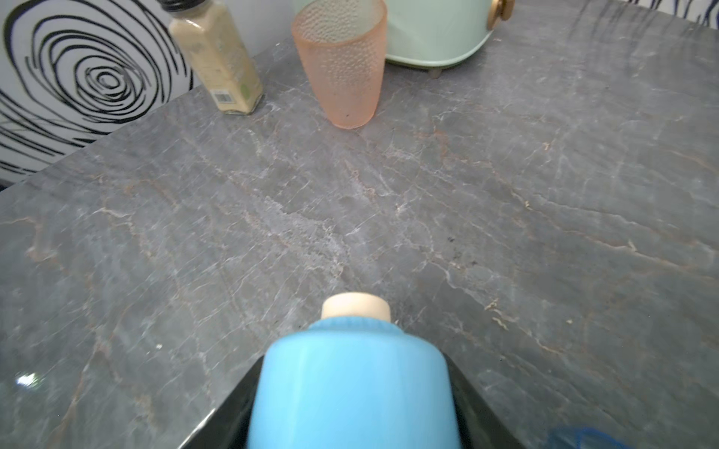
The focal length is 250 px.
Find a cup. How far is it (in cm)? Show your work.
Position in the image: (342, 66)
Edges: (302, 64), (384, 64)
Size in the image = 384 - 302 = 82 px
Real size ~ 6.6 cm
Depth = focal length * real size / size in the image = 250 * 6.6 / 82 = 20.1 cm
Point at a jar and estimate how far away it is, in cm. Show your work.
Position in the image: (215, 58)
Edges: (189, 63), (241, 39)
Size in the image = sqrt((241 - 189)**2 + (63 - 39)**2) = 57 px
Real size ~ 5.2 cm
Depth = focal length * real size / size in the image = 250 * 5.2 / 57 = 22.8 cm
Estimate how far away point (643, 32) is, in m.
0.254
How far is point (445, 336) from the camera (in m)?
0.153
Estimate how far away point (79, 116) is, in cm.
32.7
